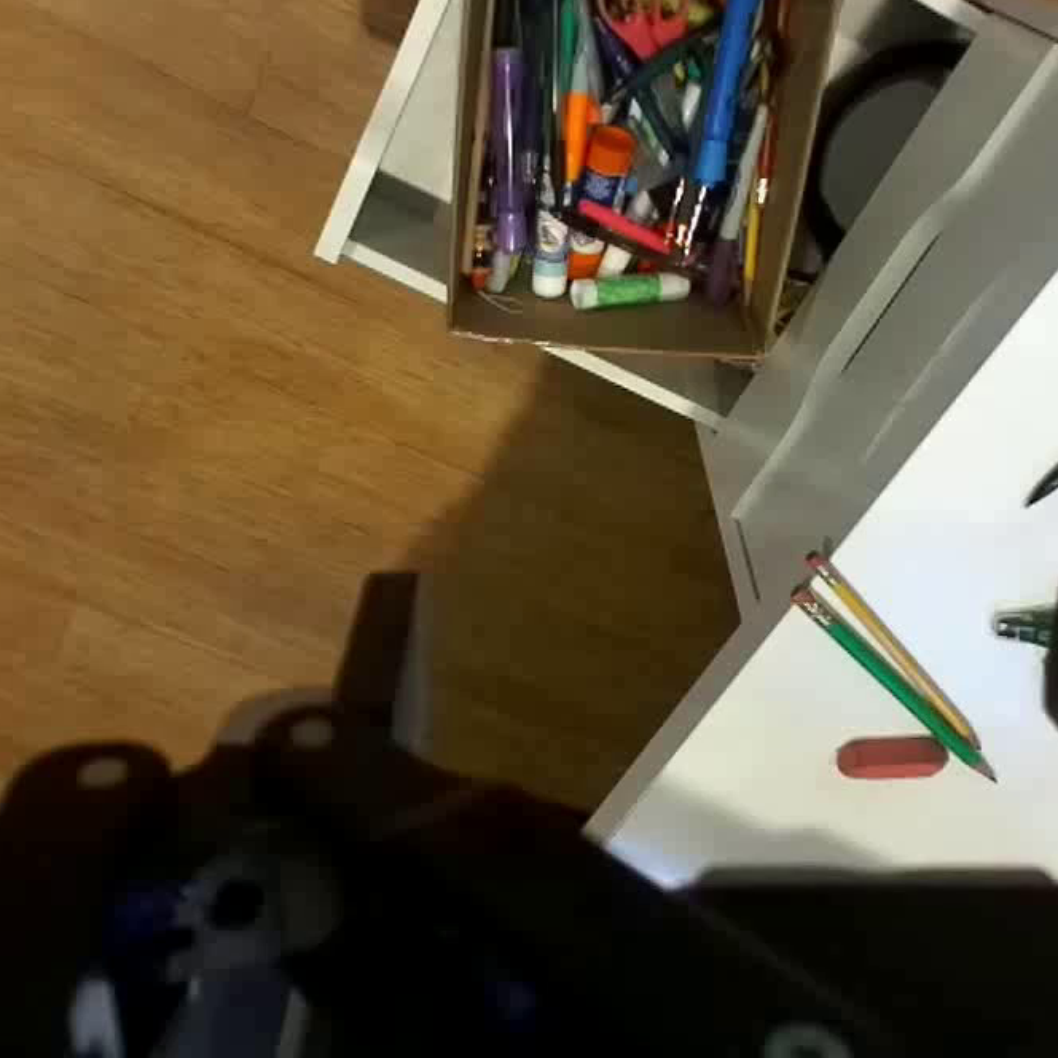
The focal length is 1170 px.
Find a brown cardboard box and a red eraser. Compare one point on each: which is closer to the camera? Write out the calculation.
Brown cardboard box: at (690, 327), depth ≈ 75.8 cm
Red eraser: at (888, 757), depth ≈ 64.4 cm
Comparison: 64.4 < 75.8
Closer: red eraser
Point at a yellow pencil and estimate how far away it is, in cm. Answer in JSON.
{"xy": [818, 561], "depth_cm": 57.6}
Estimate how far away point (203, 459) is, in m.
1.414
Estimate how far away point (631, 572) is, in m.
1.487
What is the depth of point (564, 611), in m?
1.519
